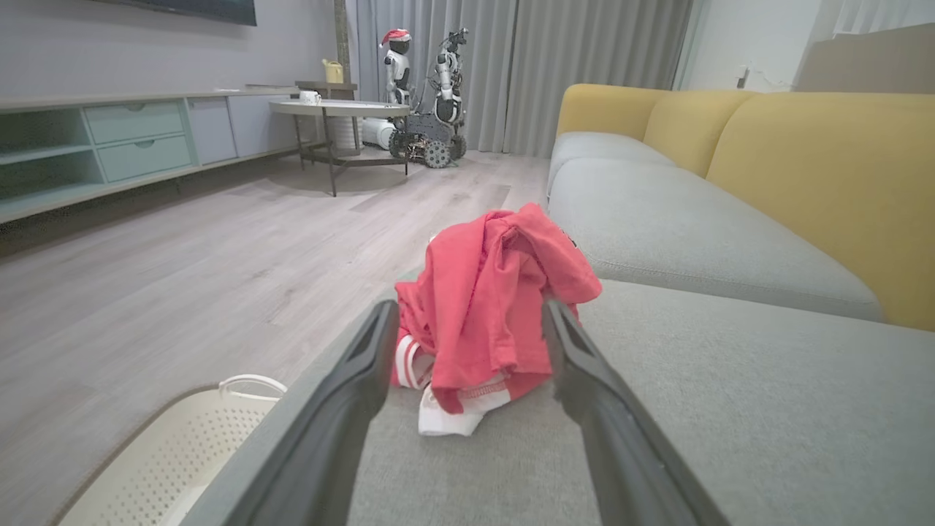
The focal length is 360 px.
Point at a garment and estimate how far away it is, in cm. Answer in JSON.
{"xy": [486, 307], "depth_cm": 23.5}
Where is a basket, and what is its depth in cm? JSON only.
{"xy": [175, 456], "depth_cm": 55.0}
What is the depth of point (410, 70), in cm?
351.5
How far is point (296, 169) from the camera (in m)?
2.491
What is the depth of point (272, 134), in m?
2.161
